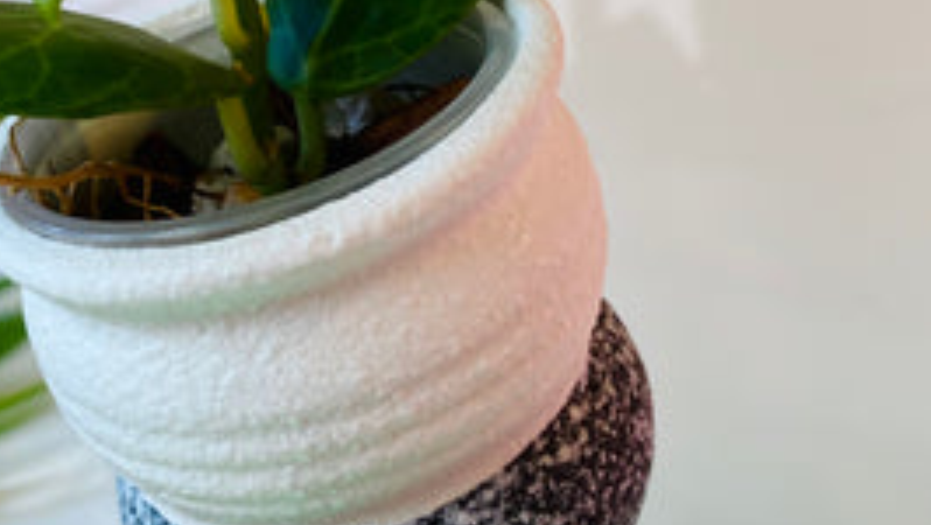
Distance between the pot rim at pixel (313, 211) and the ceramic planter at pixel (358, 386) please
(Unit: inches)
1.0 inches.
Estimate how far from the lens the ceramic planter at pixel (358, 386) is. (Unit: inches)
11.4 inches.
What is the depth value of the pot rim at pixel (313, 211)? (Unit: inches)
11.3 inches.
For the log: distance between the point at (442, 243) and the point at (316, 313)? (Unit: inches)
0.8 inches.
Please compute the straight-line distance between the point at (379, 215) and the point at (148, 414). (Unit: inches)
1.8 inches.
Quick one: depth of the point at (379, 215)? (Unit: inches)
11.1 inches.
